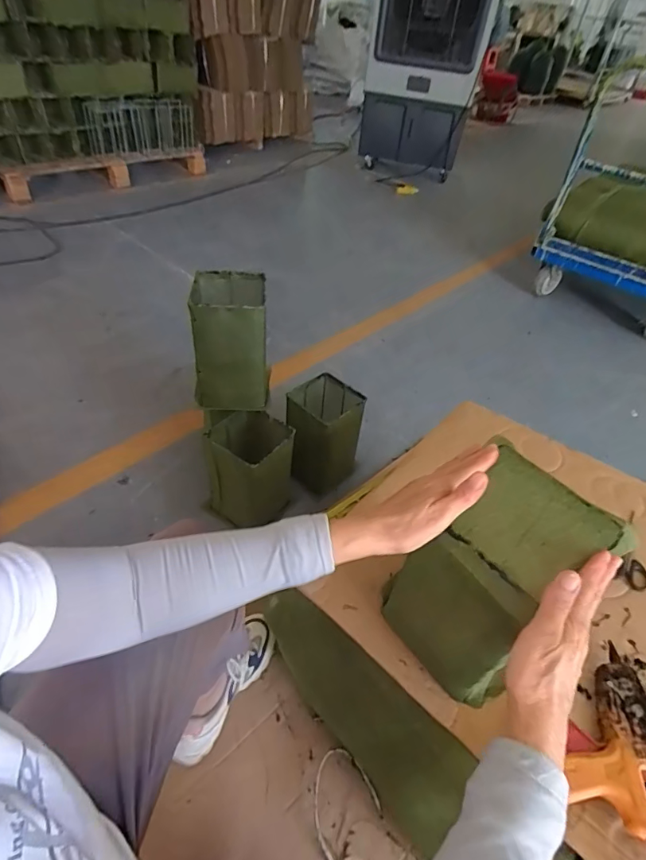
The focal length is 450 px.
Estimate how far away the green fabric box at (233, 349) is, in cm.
96.5
